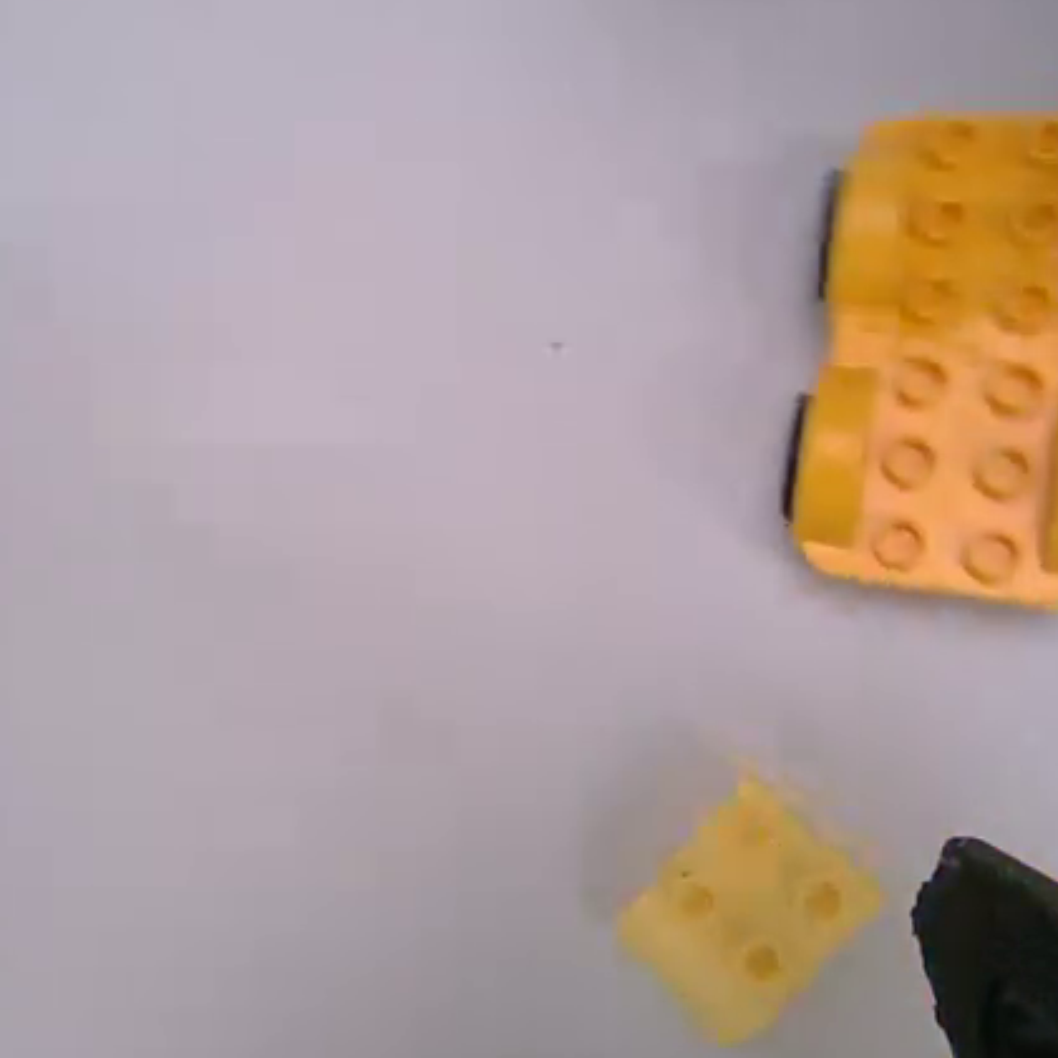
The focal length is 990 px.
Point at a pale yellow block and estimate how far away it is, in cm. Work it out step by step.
Position in the image: (751, 908)
Opposite edges: (670, 990), (821, 831)
Size in pixels = √((821 - 670)² + (990 - 831)²) = 219 px
Real size ≈ 4.4 cm
Depth = focal length × real size / size in pixels = 990 × 4.4 / 219 = 19.9 cm
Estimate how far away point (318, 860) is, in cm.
24.3
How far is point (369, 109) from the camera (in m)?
0.271
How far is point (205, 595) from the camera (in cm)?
26.7
